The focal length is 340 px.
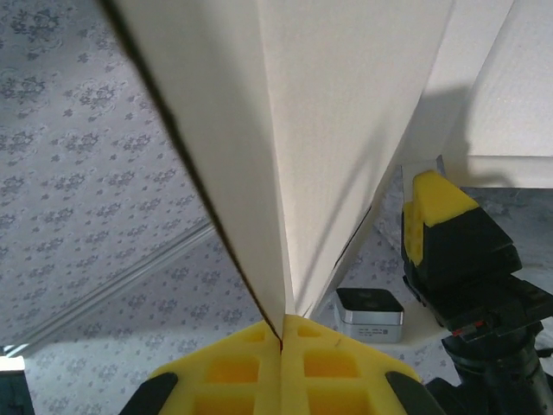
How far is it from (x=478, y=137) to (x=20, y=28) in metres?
0.478

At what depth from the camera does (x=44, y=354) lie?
0.847 metres

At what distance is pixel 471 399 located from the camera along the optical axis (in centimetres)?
23.6

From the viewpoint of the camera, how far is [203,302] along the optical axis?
0.854 meters

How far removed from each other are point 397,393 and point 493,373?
0.234 metres

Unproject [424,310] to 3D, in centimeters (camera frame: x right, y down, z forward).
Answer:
(10.6, 7.4, 24.1)

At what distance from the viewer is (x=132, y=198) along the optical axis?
690 millimetres

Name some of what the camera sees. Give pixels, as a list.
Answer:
- paper box (327, 130)

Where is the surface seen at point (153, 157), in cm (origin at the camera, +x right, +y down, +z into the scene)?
(-23.6, -9.5, 63.8)

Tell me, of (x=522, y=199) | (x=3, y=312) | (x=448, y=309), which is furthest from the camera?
(x=3, y=312)

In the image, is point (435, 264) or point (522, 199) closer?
point (435, 264)

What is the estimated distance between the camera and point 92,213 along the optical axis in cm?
65.8

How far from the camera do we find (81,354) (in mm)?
836

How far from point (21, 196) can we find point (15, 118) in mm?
152

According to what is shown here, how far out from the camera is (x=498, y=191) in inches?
16.18

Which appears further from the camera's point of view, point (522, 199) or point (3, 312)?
point (3, 312)

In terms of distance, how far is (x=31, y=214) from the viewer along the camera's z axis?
57.8cm

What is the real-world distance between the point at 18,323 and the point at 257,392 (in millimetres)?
985
